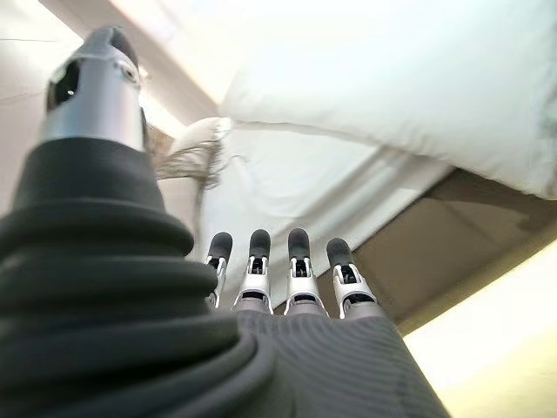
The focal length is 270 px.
Distance of the spot at pixel [301, 198] from the lens (millimetres)?
Answer:
659 mm
What's the 3D distance the spot at pixel [216, 74] to the spot at pixel [518, 321] (millimetres)?
Answer:
3089 mm
How far from the camera would you say the spot at pixel [216, 74] is (millimetres)?
Answer:
3044 mm
How far from the camera would you say the spot at pixel [518, 321] is (millimetres)?
Answer:
558 mm
Check which of the spot at pixel [215, 225] and the spot at pixel [78, 23] is farther from the camera.
Answer:
The spot at pixel [78, 23]
